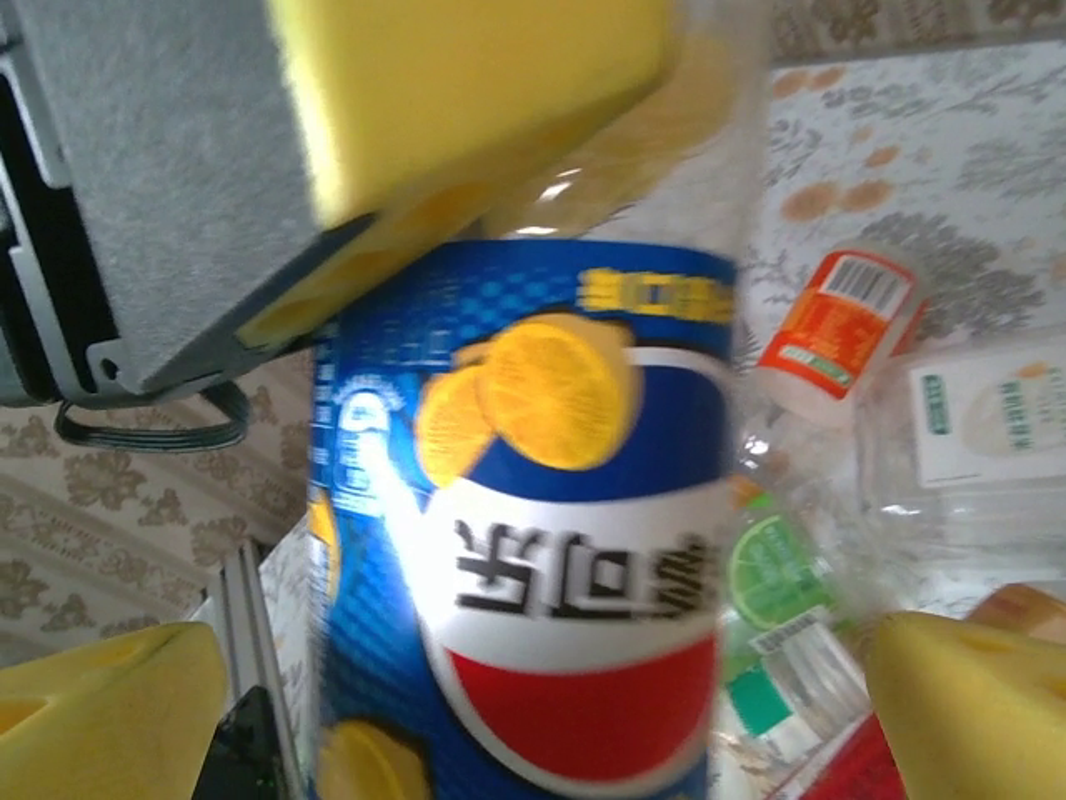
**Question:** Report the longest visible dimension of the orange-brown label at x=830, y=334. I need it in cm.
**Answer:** 7.3

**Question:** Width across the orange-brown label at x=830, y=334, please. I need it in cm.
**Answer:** 4.5

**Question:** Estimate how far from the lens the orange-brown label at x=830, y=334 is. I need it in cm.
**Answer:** 32.0

